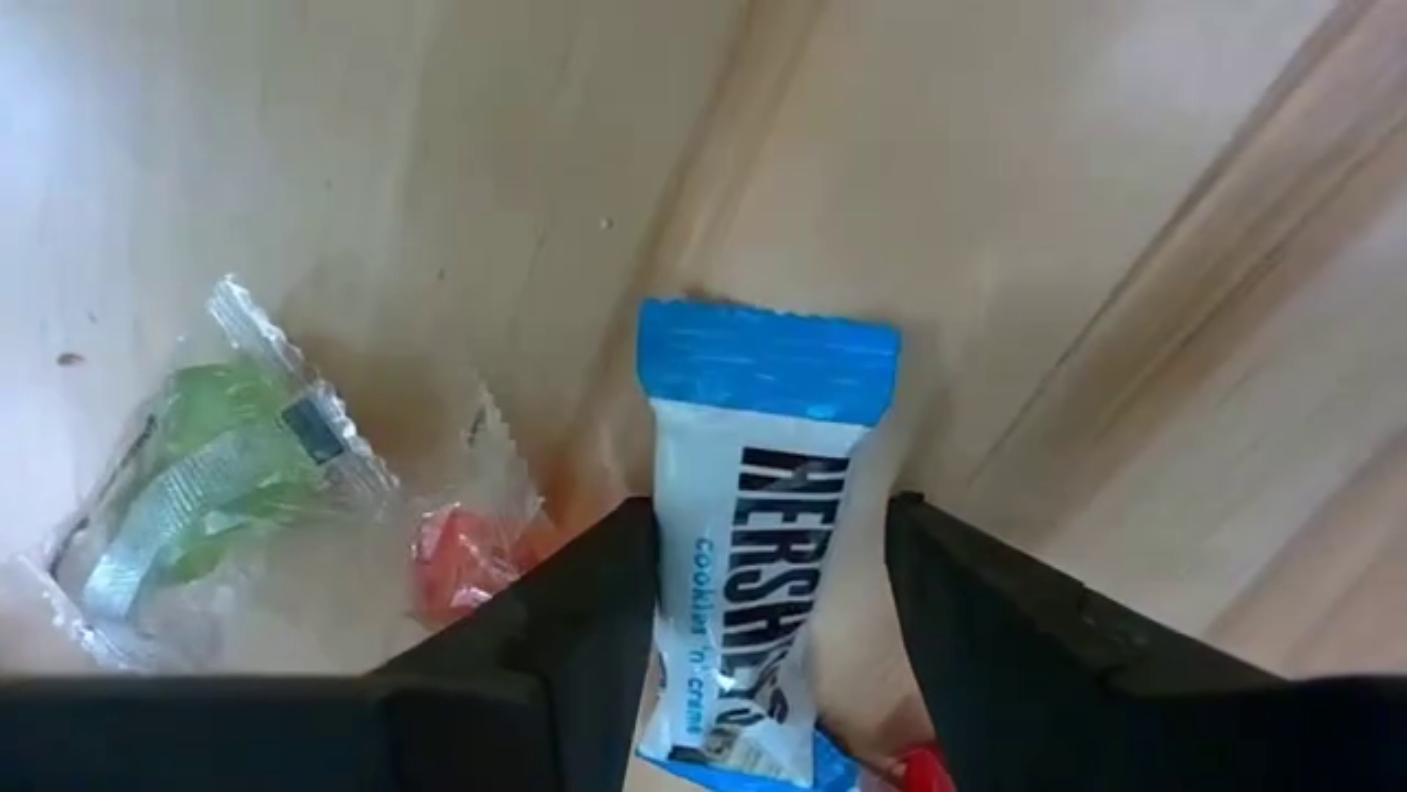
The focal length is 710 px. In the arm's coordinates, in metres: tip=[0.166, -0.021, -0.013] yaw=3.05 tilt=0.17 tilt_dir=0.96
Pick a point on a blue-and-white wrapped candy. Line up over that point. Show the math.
Blue-and-white wrapped candy: pixel (768, 529)
Where the gripper would land: (775, 527)
Error right in the image ≈ -0.001 m
Error up in the image ≈ 0.005 m
Image right, in the arm's axes = (cos(yaw), sin(yaw)) = (cos(3.05), sin(3.05)) = (-0.996, 0.091)
Image up, in the arm's axes = (-sin(yaw), cos(yaw)) = (-0.091, -0.996)
Move = error right · image right + error up · image up = -0.001 · (-0.996, 0.091) + 0.005 · (-0.091, -0.996) = (0.001, -0.005) m
New position = tip + move = (0.166, -0.021) + (0.001, -0.005) = (0.167, -0.026) m
Distance to move = √(0.001² + (-0.005)²) = 0.005 m
Already lined up (within 0.02 m)? 0.005 < 0.02, so yes
